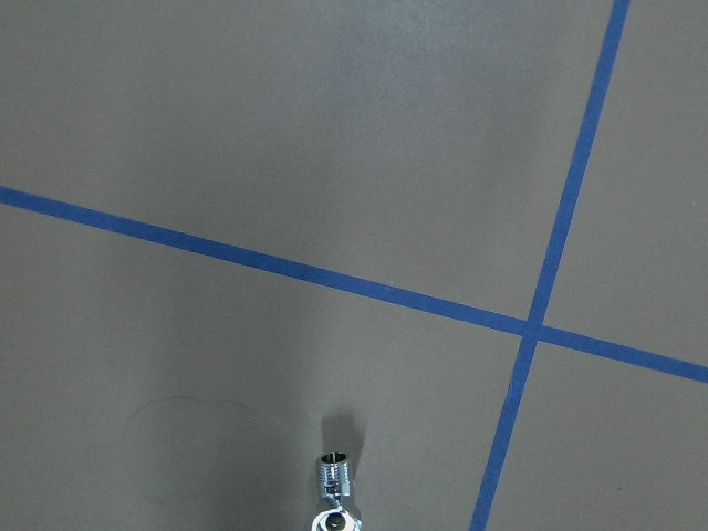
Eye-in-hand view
Need depth of the spot at [447, 257] from the camera. Measure in centimeters.
Answer:
31.8
Give the depth of the spot at [271, 174] relative to the camera. Measure in centimeters.
Answer:
31.4
Find the distance between the spot at [340, 358] and the camera. Measure in centimeters.
Answer:
31.8
Tell me the distance from the viewpoint to the spot at [436, 385]. Measure in centimeters.
Answer:
32.0
I'm wondering how far the spot at [340, 358] is from the spot at [271, 174]. Measure in centimeters.
Answer:
12.2
